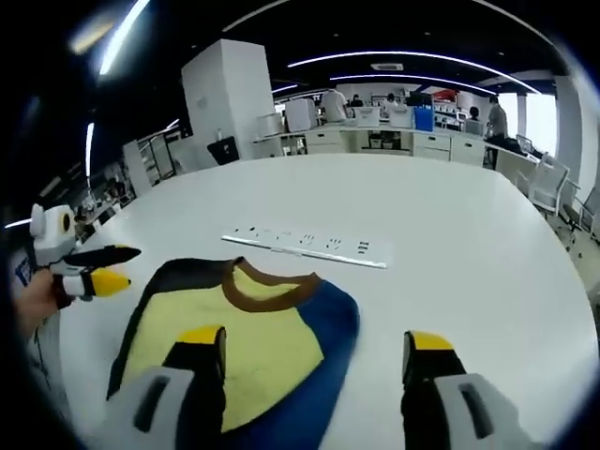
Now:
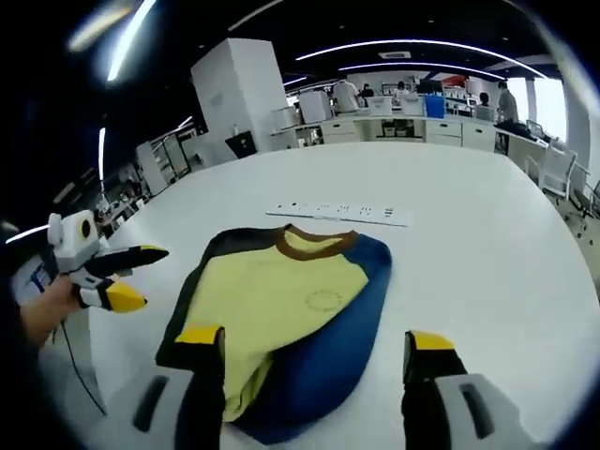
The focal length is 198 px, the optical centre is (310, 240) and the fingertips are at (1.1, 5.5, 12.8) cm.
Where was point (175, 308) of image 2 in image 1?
[121, 346]
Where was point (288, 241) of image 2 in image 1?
[236, 281]
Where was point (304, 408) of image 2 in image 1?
out of view
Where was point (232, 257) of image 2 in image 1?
[175, 295]
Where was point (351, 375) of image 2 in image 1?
out of view
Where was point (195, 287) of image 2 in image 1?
[136, 329]
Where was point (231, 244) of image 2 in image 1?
[174, 279]
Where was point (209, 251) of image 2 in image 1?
[151, 287]
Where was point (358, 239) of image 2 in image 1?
[319, 287]
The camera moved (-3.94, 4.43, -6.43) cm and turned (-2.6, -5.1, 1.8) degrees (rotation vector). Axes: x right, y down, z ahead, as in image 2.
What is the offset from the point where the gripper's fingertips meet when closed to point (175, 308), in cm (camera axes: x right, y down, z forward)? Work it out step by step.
Same point in image 1: (121, 346)
Lens distortion: too large to triangulate
Depth: about 24.3 cm
Right of the camera: about -21.1 cm
Down from the camera: about 10.7 cm
Offset = (right, down, depth) - fingertips = (-21.1, 10.7, 24.3) - (1.1, 5.5, 12.8) = (-22.2, 5.2, 11.5) cm
Between the fingers? no
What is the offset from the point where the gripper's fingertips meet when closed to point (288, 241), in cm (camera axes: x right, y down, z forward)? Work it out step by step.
Same point in image 1: (236, 281)
Lens distortion: too large to triangulate
Depth: about 32.2 cm
Right of the camera = (x - centre x) * depth / focal length = (288 - 310) * 32.2 / 198 = -3.6 cm
Down from the camera = (y - centre y) * depth / focal length = (241 - 240) * 32.2 / 198 = 0.2 cm
Offset = (right, down, depth) - fingertips = (-3.6, 0.2, 32.2) - (1.1, 5.5, 12.8) = (-4.7, -5.3, 19.4) cm
Between the fingers? no
